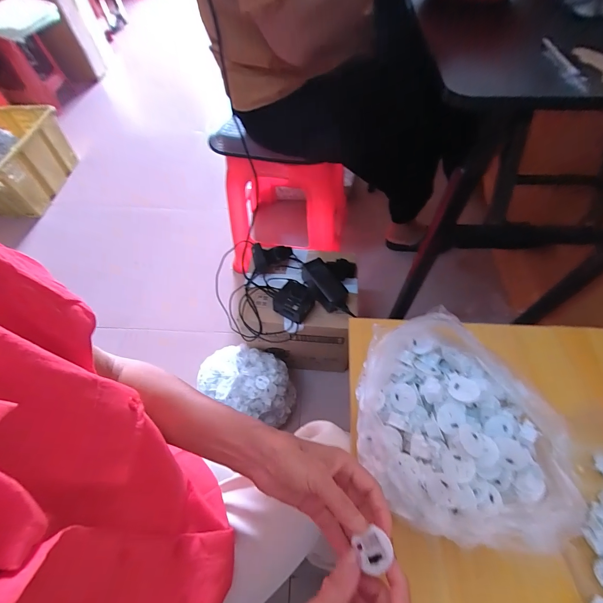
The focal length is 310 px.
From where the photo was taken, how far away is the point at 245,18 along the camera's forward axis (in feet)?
1.632

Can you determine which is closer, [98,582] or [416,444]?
[98,582]

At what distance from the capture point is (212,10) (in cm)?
50.9

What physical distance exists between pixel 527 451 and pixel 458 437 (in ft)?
0.260

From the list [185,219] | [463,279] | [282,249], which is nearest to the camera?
[282,249]

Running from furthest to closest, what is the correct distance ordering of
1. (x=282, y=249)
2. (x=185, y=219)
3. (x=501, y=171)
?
(x=185, y=219)
(x=282, y=249)
(x=501, y=171)

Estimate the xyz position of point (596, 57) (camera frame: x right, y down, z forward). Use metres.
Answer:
(0.390, -0.322, 0.415)

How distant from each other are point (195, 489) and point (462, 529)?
0.949ft

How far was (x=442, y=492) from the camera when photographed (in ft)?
1.047

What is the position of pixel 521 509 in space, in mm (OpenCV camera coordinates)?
(213, 202, 303)

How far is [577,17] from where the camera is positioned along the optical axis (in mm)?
513

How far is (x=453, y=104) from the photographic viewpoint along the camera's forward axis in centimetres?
40.2

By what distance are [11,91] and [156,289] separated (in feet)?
4.557

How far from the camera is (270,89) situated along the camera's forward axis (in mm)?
624

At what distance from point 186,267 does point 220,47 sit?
106.5 centimetres

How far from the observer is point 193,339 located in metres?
1.078

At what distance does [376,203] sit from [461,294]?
1.554 feet

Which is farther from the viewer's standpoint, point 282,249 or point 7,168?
point 7,168

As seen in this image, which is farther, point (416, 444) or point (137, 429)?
point (416, 444)

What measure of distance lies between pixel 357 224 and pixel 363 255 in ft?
0.481

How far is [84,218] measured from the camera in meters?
1.556

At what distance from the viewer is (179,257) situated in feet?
4.922

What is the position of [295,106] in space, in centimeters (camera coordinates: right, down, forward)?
(-1.4, -43.0, 69.0)
